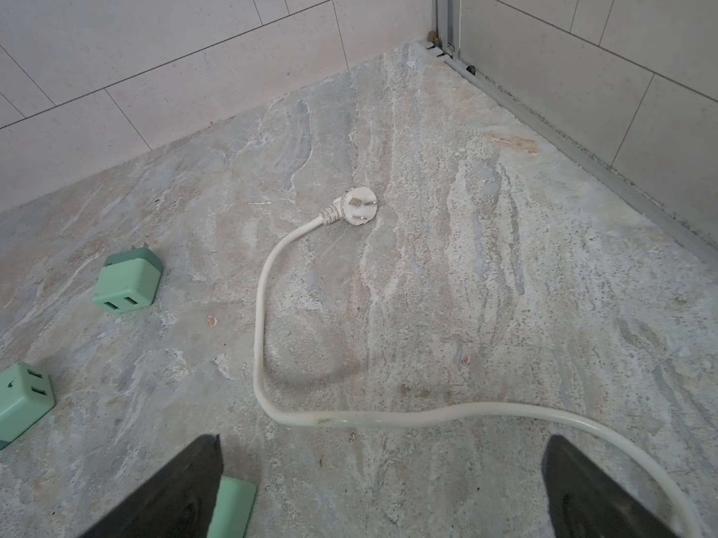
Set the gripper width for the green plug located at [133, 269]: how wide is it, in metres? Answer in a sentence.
The true width of the green plug located at [133, 269] is 0.048m.
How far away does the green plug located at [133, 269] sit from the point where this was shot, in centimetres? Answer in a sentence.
Looking through the camera, the green plug located at [133, 269] is about 28.7cm away.
